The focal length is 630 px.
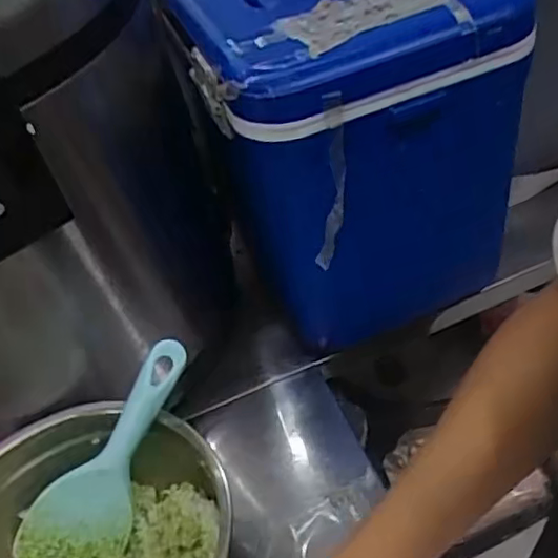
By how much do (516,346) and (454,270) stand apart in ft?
0.697

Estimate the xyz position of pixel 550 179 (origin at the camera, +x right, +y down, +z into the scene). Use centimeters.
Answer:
(30.1, -11.1, 67.9)

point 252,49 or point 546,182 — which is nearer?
point 252,49

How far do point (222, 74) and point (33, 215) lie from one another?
0.144 m

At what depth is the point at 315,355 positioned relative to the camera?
22.98 inches

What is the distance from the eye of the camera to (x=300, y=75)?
1.273 feet

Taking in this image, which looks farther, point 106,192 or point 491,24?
point 106,192

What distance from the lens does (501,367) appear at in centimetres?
34.5

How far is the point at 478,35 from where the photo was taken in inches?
15.75

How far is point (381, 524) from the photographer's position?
0.989 feet

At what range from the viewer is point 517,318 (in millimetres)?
359

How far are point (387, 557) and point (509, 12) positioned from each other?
34.2 centimetres

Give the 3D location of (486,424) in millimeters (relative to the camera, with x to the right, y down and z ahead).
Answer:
(112, 78, 328)

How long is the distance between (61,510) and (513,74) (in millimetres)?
431

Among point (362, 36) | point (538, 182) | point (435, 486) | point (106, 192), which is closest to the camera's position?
point (435, 486)

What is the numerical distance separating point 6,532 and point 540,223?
0.593m

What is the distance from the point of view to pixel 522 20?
1.341 ft

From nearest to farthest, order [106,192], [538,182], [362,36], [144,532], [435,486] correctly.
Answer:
1. [435,486]
2. [362,36]
3. [144,532]
4. [106,192]
5. [538,182]

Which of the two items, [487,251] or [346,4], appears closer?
[346,4]

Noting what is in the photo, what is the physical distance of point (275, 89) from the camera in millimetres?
386

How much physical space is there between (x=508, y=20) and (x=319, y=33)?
4.83 inches

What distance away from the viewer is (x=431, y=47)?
39.8 cm

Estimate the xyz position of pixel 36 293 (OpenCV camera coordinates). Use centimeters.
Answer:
(-16.7, 1.1, 46.4)
